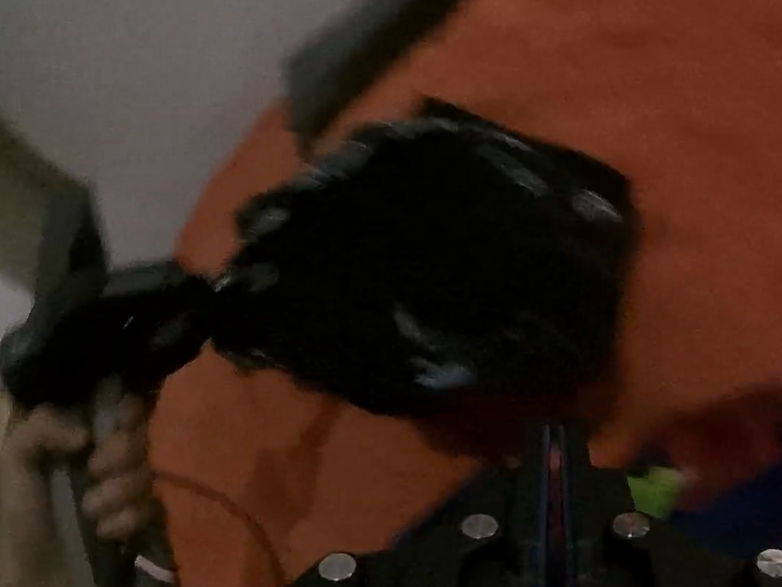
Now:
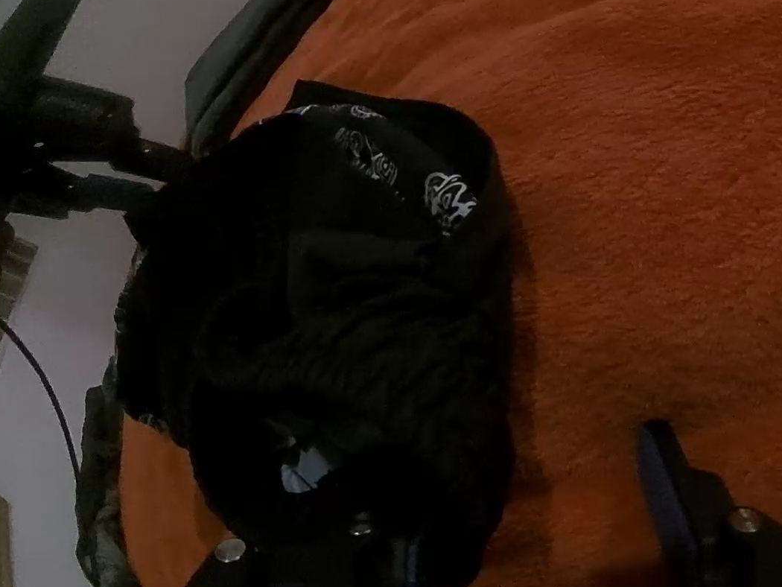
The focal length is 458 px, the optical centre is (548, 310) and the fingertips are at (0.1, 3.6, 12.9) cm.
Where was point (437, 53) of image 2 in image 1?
[569, 110]
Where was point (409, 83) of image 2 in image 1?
[545, 129]
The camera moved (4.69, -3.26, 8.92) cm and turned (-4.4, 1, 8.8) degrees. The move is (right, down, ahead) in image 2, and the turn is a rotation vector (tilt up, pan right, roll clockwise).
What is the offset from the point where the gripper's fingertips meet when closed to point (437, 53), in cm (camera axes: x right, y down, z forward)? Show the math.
Same point in image 1: (569, 110)
Lens distortion: too large to triangulate
Depth by eye ~ 22.2 cm
Right of the camera ~ -6.2 cm
Down from the camera ~ -14.4 cm
Offset = (right, down, depth) - fingertips = (-6.2, -14.4, 22.2) - (0.1, 3.6, 12.9) = (-6.3, -18.0, 9.3) cm
Would closing now pinch that exact spot? no
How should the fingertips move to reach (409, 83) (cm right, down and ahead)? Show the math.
Same point in image 1: (545, 129)
Lens distortion: too large to triangulate
Depth by eye ~ 22.7 cm
Right of the camera ~ -7.8 cm
Down from the camera ~ -12.8 cm
Offset = (right, down, depth) - fingertips = (-7.8, -12.8, 22.7) - (0.1, 3.6, 12.9) = (-7.9, -16.4, 9.8) cm
Would closing now pinch that exact spot? no
